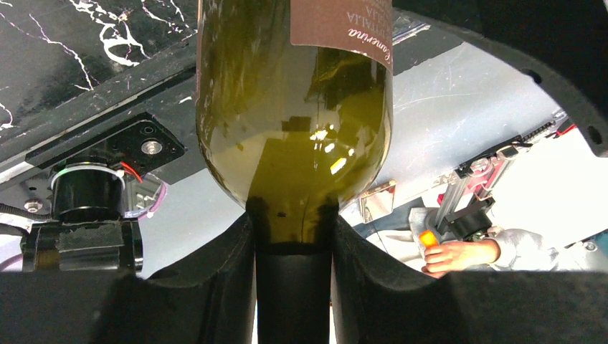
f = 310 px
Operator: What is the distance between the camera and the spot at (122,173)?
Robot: Roughly 33.8 centimeters from the viewpoint.
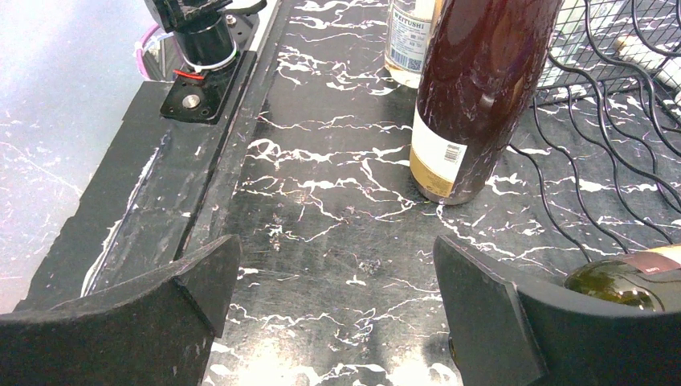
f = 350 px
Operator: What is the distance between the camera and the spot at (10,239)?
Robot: Roughly 33.1 centimeters from the viewpoint.
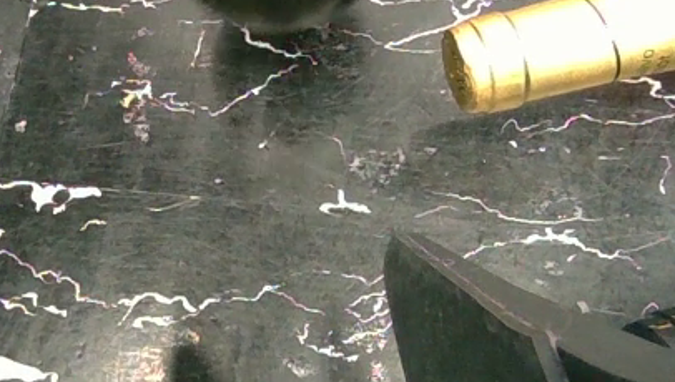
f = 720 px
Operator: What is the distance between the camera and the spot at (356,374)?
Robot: Roughly 23.4 centimeters from the viewpoint.
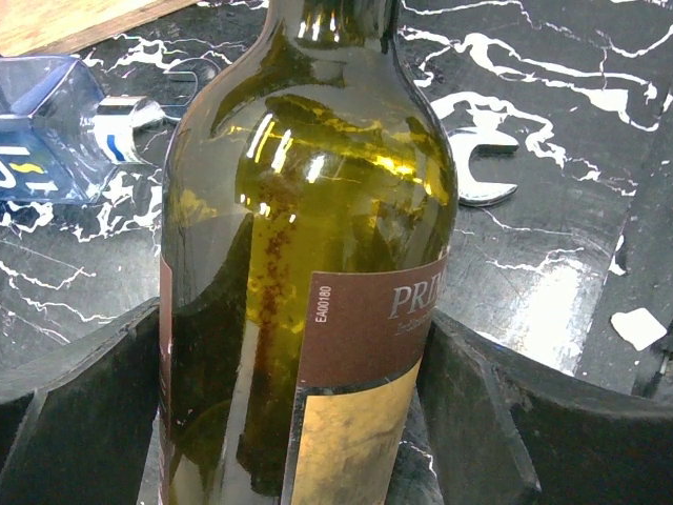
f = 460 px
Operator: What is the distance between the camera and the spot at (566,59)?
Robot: Roughly 26.5 centimeters from the viewpoint.
